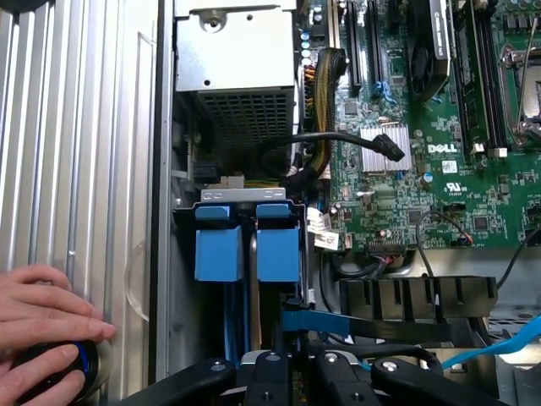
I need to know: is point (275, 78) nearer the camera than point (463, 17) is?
Yes
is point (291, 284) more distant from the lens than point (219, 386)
Yes
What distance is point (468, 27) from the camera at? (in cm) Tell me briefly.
30.1 cm or so.
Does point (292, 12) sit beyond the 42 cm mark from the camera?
No
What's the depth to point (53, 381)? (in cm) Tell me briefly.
About 27.4 cm from the camera.
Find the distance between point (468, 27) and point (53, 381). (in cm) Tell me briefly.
I get 47.8 cm.
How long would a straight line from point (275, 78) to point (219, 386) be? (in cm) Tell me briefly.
Best guess: 14.3 cm.
